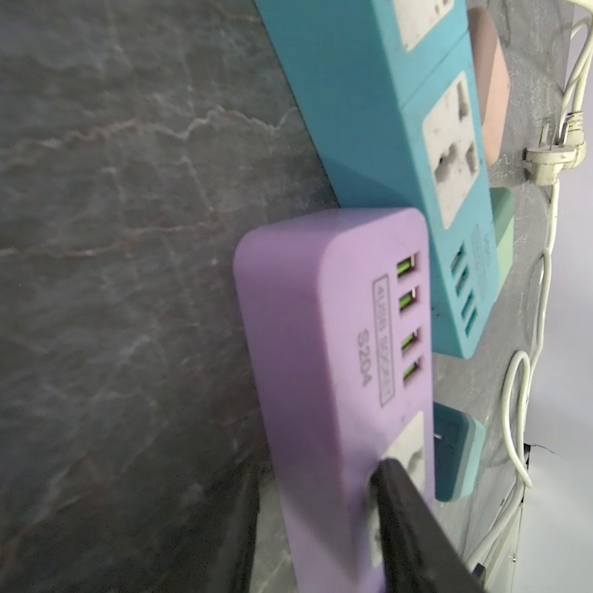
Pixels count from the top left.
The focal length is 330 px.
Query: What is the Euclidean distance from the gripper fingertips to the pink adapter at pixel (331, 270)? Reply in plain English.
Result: The straight-line distance between the gripper tips and the pink adapter at pixel (331, 270) is 6 centimeters.
